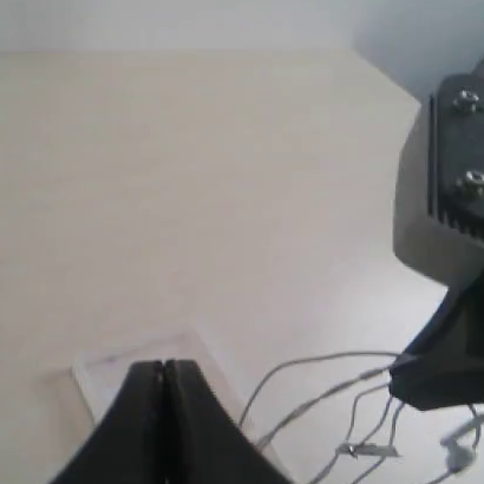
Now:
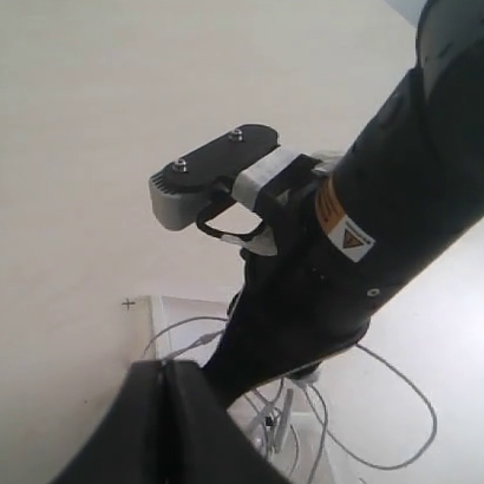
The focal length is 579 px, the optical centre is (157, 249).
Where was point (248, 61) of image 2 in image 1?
[225, 113]
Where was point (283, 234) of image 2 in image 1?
moved
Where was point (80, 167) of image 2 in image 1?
[64, 225]
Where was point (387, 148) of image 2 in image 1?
moved
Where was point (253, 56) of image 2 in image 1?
[230, 107]
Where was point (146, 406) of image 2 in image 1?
on the gripper
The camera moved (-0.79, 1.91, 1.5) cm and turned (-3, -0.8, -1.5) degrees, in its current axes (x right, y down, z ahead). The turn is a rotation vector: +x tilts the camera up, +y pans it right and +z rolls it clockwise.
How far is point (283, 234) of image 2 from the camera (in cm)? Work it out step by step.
Match in image 1: it moved, so can't triangulate
Estimated depth ≈ 25.3 cm
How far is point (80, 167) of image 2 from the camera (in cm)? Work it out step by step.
Match in image 1: (64, 225)
Lens distortion: small
Without the rotation = (64, 225) rotated by (3, 0.8, 1.5) degrees = (73, 192)
Disparity in y = 192 - 167 = 25 px
Pixels from centre = 192 - 249 = -57 px
Depth = (focal length * move down - pixels from centre * move ahead) / disparity = (579 * 1.91 - (-57) * 1.5) / 25 = (1105.89 - (-85.5)) / 25 = 1191.39 / 25 = 47.7 cm
